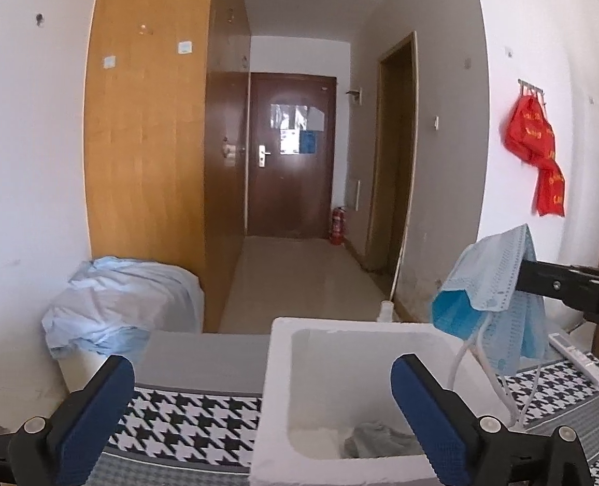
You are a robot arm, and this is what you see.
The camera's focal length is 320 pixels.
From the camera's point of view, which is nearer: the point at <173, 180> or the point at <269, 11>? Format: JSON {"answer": "point at <173, 180>"}
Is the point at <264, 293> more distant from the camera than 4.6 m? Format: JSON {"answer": false}
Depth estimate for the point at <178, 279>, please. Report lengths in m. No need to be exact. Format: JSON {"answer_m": 1.3}
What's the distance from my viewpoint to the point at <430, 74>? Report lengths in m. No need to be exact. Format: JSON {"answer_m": 1.7}
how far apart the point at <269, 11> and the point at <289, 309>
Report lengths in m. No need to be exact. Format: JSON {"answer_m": 2.8}
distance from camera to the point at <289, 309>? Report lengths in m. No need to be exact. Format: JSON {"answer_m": 2.2}
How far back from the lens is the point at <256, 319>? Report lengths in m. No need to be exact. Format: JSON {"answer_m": 2.0}
